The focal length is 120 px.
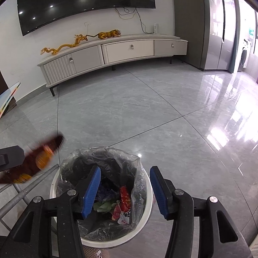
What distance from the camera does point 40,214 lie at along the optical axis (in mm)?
46

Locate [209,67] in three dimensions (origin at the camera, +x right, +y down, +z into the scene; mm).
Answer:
(1135, -896, 1283)

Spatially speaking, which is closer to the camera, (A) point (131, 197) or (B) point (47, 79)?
(A) point (131, 197)

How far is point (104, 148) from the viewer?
0.883 ft

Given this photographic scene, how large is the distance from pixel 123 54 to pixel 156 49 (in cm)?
42.8

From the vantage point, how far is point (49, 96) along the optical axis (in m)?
1.109

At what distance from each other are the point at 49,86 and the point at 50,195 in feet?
3.814

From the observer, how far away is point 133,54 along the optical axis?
117.4 centimetres

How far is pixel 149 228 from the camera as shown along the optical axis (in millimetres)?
354

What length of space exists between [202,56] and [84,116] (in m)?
1.604

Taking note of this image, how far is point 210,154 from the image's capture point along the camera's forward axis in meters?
0.550

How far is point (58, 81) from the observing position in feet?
3.369

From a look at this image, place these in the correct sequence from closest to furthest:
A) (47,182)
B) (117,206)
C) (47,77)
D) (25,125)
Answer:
(117,206) < (47,182) < (25,125) < (47,77)

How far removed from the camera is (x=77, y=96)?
100.1cm

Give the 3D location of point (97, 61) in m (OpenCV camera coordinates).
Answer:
(-0.306, -0.687, 1.078)

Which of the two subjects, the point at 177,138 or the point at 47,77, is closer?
the point at 177,138

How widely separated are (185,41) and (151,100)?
3.955ft
